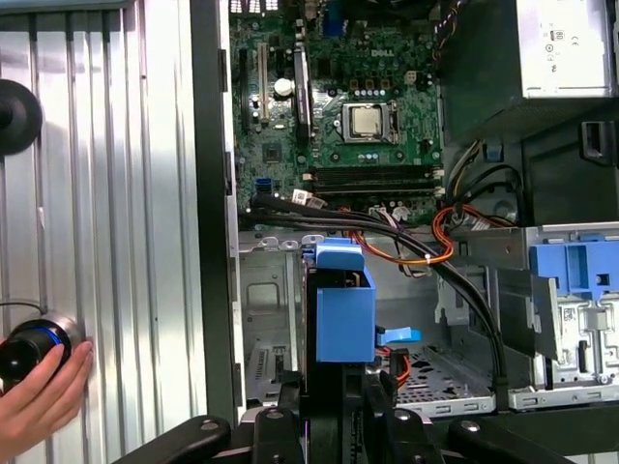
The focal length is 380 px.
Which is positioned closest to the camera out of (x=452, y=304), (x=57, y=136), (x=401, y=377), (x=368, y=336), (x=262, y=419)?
(x=262, y=419)

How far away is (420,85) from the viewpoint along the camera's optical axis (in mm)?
445

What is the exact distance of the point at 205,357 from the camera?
264mm

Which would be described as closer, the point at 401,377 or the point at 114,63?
the point at 401,377

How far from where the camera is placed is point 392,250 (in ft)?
1.490

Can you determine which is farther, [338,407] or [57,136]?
[57,136]

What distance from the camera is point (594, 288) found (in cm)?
29.5

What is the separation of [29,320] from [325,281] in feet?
1.404

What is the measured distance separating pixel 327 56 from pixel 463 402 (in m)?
0.378

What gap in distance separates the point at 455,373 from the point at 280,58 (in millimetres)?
380

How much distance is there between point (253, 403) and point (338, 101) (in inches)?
12.88

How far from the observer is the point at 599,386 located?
0.298 m

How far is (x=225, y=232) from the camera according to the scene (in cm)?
26.9

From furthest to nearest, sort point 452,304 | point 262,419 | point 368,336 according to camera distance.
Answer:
point 452,304
point 368,336
point 262,419

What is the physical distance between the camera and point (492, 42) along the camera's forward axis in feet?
1.126

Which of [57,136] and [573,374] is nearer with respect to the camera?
[573,374]

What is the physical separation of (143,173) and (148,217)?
5.0 centimetres

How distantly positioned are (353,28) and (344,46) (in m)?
0.023

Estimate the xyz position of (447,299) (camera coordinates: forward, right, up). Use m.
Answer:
(0.399, 0.143, -0.065)

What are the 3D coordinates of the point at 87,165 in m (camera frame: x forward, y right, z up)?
(0.431, -0.253, 0.081)

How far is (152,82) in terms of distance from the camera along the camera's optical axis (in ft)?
1.443

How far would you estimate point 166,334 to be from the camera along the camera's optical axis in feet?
1.426

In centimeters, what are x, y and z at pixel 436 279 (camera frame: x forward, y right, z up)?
(40.1, 13.3, -4.5)
